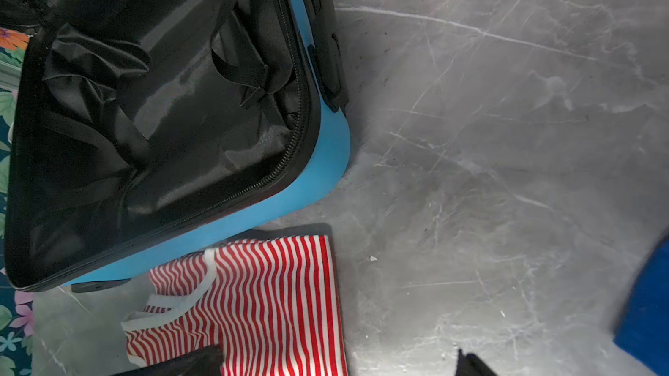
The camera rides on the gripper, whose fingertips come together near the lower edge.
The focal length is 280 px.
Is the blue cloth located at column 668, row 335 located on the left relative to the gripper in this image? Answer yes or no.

No.

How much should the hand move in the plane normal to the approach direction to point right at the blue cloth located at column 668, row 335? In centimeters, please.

The gripper should go 18.2 cm right and 3.9 cm down.

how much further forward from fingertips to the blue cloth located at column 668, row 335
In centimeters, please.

4.3 cm along the approach axis.

